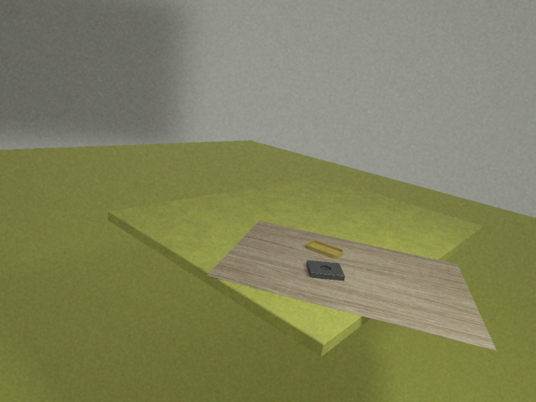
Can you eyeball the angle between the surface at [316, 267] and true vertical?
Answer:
89 degrees
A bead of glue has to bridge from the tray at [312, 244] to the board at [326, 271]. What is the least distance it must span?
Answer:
52 millimeters
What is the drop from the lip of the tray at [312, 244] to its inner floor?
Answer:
8 millimeters
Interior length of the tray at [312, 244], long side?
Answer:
93 millimeters
